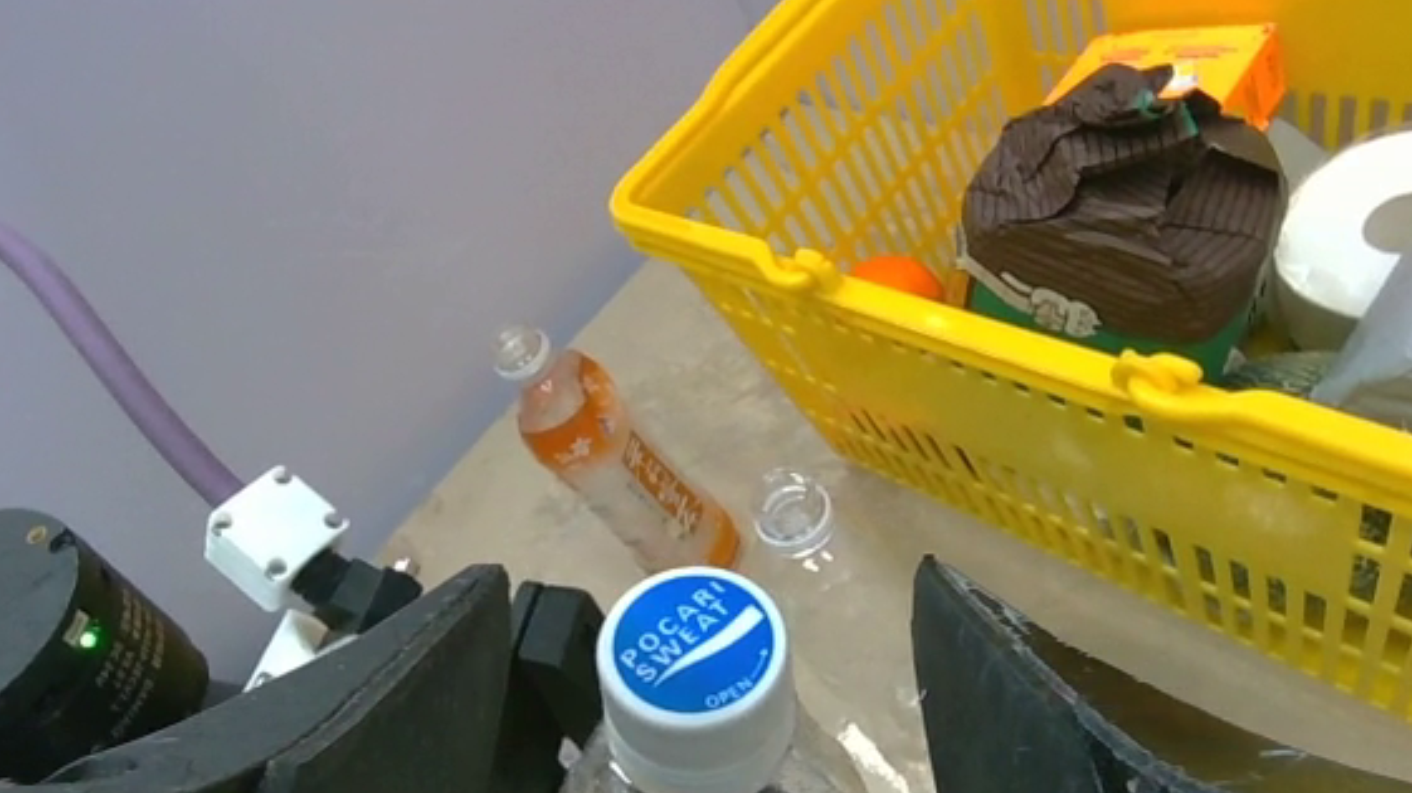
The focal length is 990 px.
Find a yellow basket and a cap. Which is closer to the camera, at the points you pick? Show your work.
Yellow basket: at (1330, 537), depth ≈ 32.8 cm
Cap: at (698, 688), depth ≈ 14.8 cm
Comparison: 14.8 < 32.8
Answer: cap
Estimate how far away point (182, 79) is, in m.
0.623
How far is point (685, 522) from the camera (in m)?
0.589
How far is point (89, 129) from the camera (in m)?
0.600
